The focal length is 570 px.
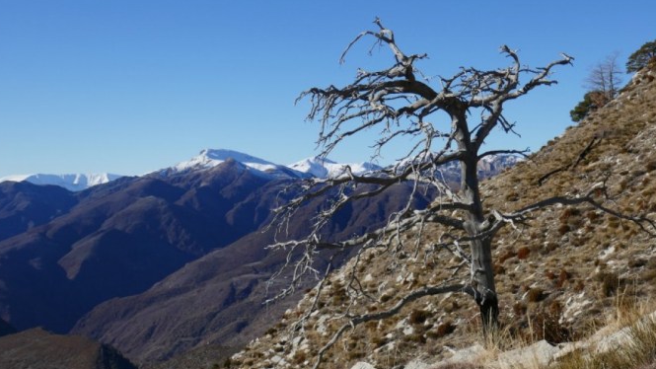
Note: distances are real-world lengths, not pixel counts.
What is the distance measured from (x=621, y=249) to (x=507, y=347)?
1151cm

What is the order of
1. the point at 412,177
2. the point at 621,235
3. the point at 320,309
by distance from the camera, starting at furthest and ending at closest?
the point at 320,309 → the point at 621,235 → the point at 412,177

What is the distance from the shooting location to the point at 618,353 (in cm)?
738

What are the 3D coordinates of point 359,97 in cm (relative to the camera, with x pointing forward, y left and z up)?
(1039, -58, 160)

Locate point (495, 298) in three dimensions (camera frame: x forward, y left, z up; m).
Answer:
(11.38, -3.35, -2.27)

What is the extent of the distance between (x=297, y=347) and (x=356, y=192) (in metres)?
18.1

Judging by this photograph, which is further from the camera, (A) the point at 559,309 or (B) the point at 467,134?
(A) the point at 559,309

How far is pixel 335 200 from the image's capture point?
11.5 metres

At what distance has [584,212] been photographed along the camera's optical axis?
972 inches

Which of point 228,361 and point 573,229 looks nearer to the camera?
point 573,229

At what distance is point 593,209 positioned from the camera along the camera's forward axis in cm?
2435

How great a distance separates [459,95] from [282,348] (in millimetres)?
22335

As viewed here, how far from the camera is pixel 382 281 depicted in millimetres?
29830

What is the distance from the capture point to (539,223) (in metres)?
26.3

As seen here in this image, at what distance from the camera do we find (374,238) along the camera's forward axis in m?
10.9

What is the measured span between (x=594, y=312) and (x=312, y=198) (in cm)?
974

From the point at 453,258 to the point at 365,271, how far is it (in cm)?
693

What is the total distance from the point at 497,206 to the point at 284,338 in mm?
13972

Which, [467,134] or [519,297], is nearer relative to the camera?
[467,134]

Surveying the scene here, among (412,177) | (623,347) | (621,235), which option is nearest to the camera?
(623,347)

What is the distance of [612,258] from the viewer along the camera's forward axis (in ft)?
62.3

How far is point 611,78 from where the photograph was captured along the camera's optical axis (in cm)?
7835

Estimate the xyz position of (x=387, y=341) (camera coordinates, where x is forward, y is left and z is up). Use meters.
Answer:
(22.50, -2.34, -6.19)
